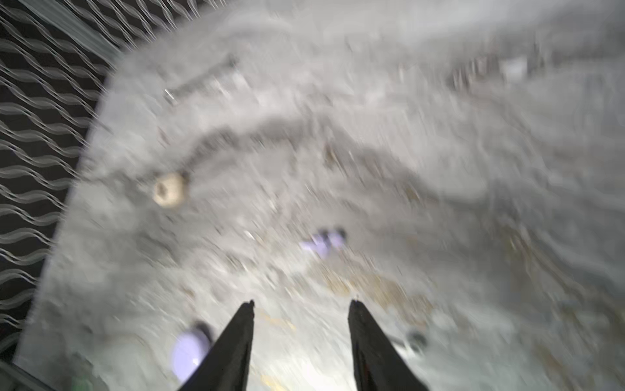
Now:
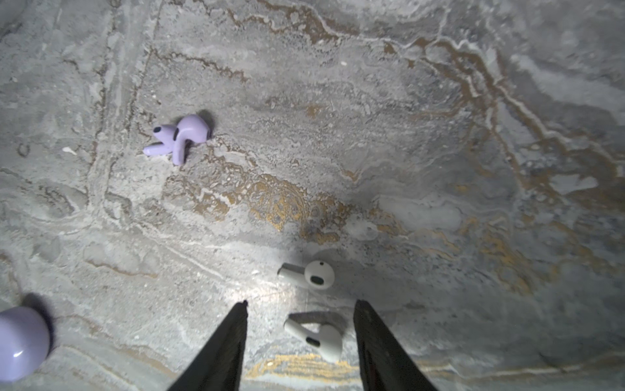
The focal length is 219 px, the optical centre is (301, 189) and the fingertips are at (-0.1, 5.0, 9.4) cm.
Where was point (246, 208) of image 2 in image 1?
[363, 292]
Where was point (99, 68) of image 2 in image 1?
[276, 192]
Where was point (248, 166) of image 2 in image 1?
[366, 266]
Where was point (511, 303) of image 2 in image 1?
out of view
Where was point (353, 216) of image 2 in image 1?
[437, 311]
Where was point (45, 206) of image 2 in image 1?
[225, 264]
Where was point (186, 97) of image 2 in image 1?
[329, 217]
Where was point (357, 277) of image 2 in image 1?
[440, 354]
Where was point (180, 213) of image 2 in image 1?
[317, 287]
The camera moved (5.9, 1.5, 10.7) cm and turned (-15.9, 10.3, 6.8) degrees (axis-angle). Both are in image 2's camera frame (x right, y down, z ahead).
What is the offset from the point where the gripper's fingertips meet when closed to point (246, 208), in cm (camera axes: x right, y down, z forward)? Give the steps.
Match in image 1: (363, 292)
Lens distortion: small
With the camera's turn undone = (363, 292) rotated by (15.9, -10.3, -6.8) degrees = (326, 218)
Parallax in x = 326 - 246 = 80 px
Pixels from centre = 326 - 301 = 25 px
Depth = (focal length * move right - pixels from centre * move ahead) / parallax = (219 * 5.9 - 25 * 10.7) / 80 = (1292.1 - 267.5) / 80 = 1024.6 / 80 = 12.8 cm
Right of the camera = (x - centre x) * depth / focal length = (246 - 301) * 12.8 / 219 = -3.2 cm
Down from the camera = (y - centre y) * depth / focal length = (208 - 189) * 12.8 / 219 = 1.1 cm
From the fingertips = (right, down, depth) - fingertips = (-3.2, 1.1, 12.8) - (-0.1, 5.0, 9.4) = (-3.1, -3.9, 3.4) cm
Between the fingers? no
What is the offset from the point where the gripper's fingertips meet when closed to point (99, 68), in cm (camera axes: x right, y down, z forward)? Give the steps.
Match in image 1: (276, 192)
Lens distortion: small
With the camera's turn undone = (276, 192) rotated by (15.9, -10.3, -6.8) degrees = (230, 134)
Parallax in x = 230 - 99 = 131 px
Pixels from centre = 230 - 301 = -71 px
Depth = (focal length * move right - pixels from centre * move ahead) / parallax = (219 * 5.9 - (-71) * 10.7) / 131 = (1292.1 - (-759.7)) / 131 = 2051.8 / 131 = 15.7 cm
Right of the camera ~ -14.5 cm
Down from the camera ~ -8.2 cm
From the fingertips = (right, down, depth) - fingertips = (-14.5, -8.2, 15.7) - (-0.1, 5.0, 9.4) = (-14.4, -13.2, 6.3) cm
Between the fingers? no
